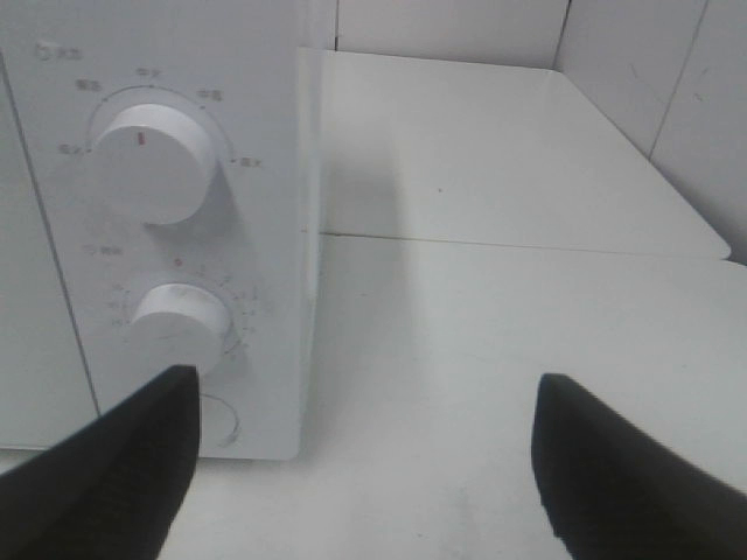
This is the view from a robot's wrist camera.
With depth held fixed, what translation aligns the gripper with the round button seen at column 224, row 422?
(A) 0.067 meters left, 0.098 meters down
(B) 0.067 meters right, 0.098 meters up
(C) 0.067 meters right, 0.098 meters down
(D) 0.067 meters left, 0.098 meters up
A
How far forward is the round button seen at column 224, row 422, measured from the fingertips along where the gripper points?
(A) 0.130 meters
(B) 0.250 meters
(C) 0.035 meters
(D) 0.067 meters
A
